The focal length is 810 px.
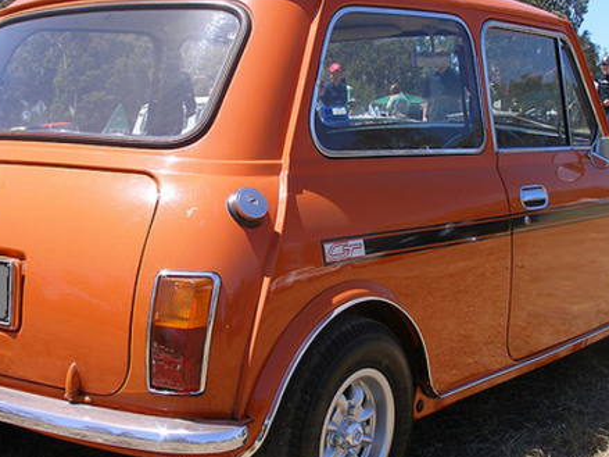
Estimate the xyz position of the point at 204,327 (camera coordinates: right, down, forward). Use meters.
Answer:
(-0.29, 0.28, 2.32)

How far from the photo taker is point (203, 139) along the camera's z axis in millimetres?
2631

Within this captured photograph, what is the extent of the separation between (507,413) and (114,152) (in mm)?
2422

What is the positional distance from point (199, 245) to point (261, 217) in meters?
0.22

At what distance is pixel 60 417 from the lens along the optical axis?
2.36m

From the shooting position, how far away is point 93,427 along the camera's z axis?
2316 millimetres

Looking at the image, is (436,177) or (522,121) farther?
(522,121)

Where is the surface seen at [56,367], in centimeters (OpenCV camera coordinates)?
(-77, 43, 249)

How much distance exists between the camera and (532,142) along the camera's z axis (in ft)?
12.6

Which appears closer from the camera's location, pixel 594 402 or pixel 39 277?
pixel 39 277

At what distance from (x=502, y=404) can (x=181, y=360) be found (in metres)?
2.35

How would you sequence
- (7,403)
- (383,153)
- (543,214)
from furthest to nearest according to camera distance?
(543,214) → (383,153) → (7,403)

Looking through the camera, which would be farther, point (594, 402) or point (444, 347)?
point (594, 402)

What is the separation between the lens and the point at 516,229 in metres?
3.47

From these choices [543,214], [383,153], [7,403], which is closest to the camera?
[7,403]

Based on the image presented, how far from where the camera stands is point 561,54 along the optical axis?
4247mm

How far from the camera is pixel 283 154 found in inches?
105

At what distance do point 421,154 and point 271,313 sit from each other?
1073mm

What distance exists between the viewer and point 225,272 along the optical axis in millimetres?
2367

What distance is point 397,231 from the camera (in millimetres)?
2924

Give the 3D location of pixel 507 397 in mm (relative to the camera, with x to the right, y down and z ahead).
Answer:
(1061, 887, 4268)

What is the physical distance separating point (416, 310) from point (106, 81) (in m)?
1.42

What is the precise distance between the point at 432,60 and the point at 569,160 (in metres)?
1.02
